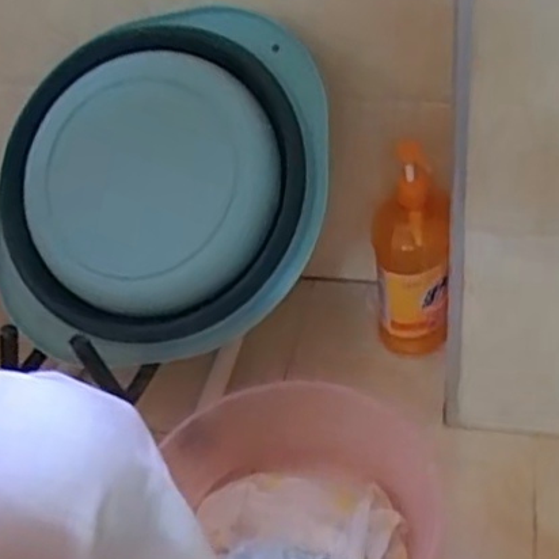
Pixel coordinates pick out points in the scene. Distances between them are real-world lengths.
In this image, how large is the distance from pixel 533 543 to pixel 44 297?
0.56m

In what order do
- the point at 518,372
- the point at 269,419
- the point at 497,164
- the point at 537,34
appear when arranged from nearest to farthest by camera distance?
the point at 537,34 < the point at 497,164 < the point at 518,372 < the point at 269,419

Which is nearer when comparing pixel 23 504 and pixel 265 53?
pixel 23 504

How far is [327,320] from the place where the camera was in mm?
1027

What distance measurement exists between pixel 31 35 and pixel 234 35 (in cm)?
25.8

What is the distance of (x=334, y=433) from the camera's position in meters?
0.87

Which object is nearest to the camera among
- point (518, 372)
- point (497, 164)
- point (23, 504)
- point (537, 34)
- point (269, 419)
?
point (23, 504)

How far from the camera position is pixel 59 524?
15.29 inches

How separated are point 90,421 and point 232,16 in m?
0.54

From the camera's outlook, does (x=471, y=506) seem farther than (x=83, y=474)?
Yes

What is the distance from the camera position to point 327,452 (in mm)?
883

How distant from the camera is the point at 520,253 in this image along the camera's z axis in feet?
2.32

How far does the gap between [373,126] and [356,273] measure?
25.1 centimetres

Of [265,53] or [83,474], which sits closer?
[83,474]

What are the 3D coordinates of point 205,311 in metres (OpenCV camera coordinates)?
(-0.075, 0.032, 0.832)

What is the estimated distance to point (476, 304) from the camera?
0.76 meters

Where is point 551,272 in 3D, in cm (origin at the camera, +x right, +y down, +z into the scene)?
(25.1, -0.6, 71.3)

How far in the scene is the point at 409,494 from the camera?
83.6 cm

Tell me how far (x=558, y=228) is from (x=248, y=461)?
440mm

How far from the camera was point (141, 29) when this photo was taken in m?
0.83

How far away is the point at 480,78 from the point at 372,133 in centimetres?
26.2

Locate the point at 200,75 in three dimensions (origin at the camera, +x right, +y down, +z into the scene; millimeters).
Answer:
(-82, -212, 827)

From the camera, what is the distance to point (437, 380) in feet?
2.96
